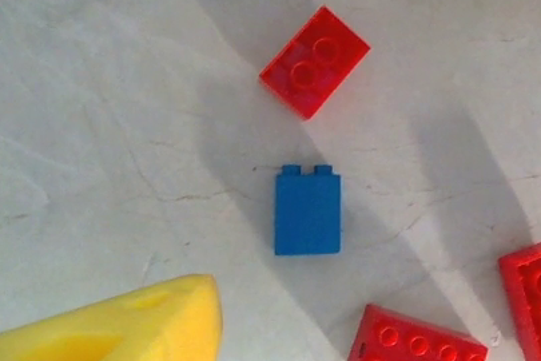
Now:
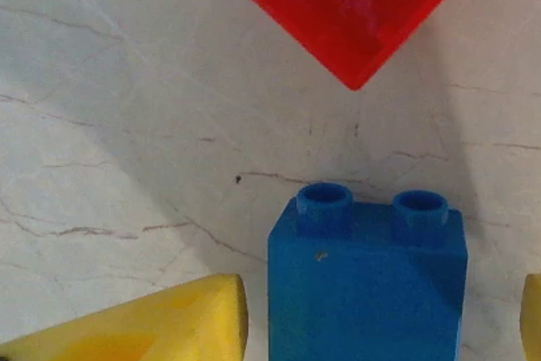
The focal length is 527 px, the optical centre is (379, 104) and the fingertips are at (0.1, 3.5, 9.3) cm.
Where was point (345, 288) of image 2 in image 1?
[301, 194]
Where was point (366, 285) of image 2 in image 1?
[308, 192]
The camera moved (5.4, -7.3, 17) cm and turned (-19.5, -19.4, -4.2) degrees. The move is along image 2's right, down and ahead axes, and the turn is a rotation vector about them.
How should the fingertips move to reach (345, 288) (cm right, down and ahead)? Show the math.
Match in image 1: (301, 194)
Lens distortion: small
Corrected for the turn = (301, 194) rotated by (19.5, 19.4, 4.2) degrees = (483, 12)
Shift in y = 12 - 288 = -276 px
Pixels from centre = 12 - 104 = -92 px
Depth = (focal length * move down - pixels from centre * move ahead) / shift = (527 * (-7.3) - (-92) * 17) / (-276) = (-3847.1 - (-1564)) / (-276) = -2283.1 / (-276) = 8.3 cm
Right of the camera = (x - centre x) * depth / focal length = (345 - 379) * 8.3 / 527 = -0.5 cm
Down from the camera = (y - centre y) * depth / focal length = (288 - 104) * 8.3 / 527 = 2.9 cm
From the fingertips = (right, down, depth) - fingertips = (-0.5, 2.9, 8.3) - (0.1, 3.5, 9.3) = (-0.6, -0.6, -1.0) cm
Is that point where the fingertips would close? yes
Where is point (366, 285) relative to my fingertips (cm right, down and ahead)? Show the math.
Match in image 1: (308, 192)
Lens distortion: small
Corrected for the turn = (308, 192) rotated by (19.5, 19.4, 4.2) degrees = (490, 10)
Shift in y = 10 - 285 = -275 px
Pixels from centre = 10 - 104 = -94 px
Depth = (focal length * move down - pixels from centre * move ahead) / shift = (527 * (-7.3) - (-94) * 17) / (-275) = (-3847.1 - (-1598)) / (-275) = -2249.1 / (-275) = 8.2 cm
Right of the camera = (x - centre x) * depth / focal length = (366 - 379) * 8.2 / 527 = -0.2 cm
Down from the camera = (y - centre y) * depth / focal length = (285 - 104) * 8.2 / 527 = 2.8 cm
From the fingertips = (right, down, depth) - fingertips = (-0.2, 2.8, 8.2) - (0.1, 3.5, 9.3) = (-0.3, -0.7, -1.1) cm
Is that point where the fingertips would close? maybe
